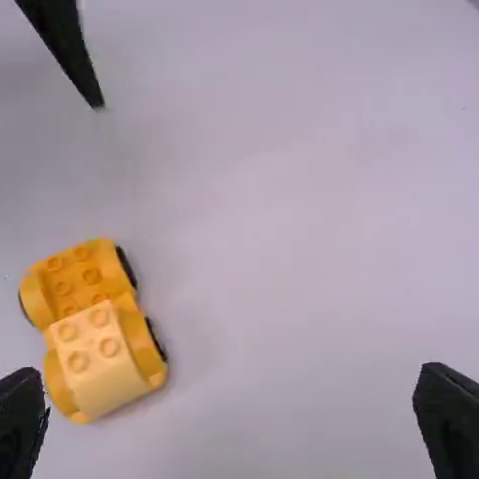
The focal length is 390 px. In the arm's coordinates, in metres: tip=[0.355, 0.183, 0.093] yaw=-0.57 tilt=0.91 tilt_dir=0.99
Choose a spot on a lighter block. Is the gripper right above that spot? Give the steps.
Lighter block: at (99, 353)
Going straight down, the gripper lands at: (229, 415)
Offset right in the picture: about -0.063 m
Offset up in the picture: about 0.025 m
Picture right, in the arm's axes = (cos(yaw), sin(yaw)) = (cos(-0.57), sin(-0.57)) = (0.842, -0.540)
Picture up, in the arm's axes = (-sin(yaw), cos(yaw)) = (0.540, 0.842)
Move = offset right * picture right + offset up * picture up = -0.063 * (0.842, -0.540) + 0.025 * (0.540, 0.842) = (-0.040, 0.055) m
Goal = tip + move = (0.355, 0.183) + (-0.040, 0.055) = (0.315, 0.238) m
Length of the move = sqrt((-0.040)^2 + 0.055^2) = 0.068 m
Lined up (within 0.02 m)? 0.068 >= 0.02, so no
